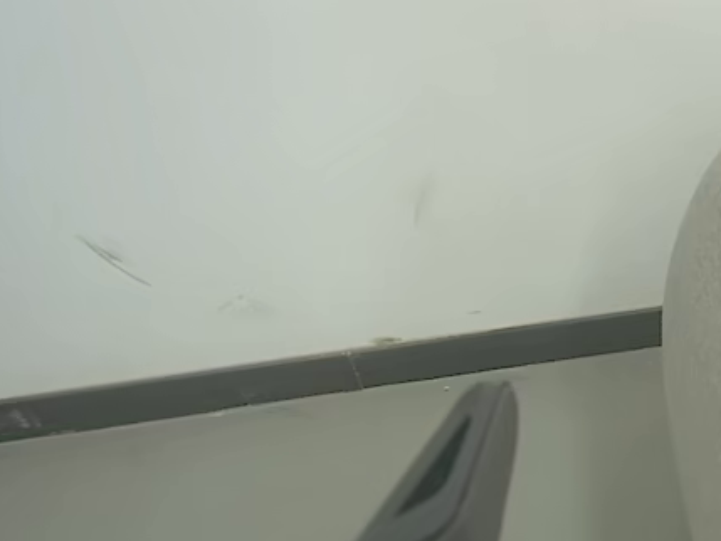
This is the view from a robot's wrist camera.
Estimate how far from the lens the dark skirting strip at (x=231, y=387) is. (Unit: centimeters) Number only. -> 89.1
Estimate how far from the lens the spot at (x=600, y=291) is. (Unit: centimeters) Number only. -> 78.2
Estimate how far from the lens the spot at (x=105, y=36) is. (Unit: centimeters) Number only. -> 71.4
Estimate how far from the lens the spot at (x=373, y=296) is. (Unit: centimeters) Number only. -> 81.6
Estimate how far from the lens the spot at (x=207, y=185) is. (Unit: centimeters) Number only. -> 77.5
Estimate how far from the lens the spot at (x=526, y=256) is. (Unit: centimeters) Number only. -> 77.1
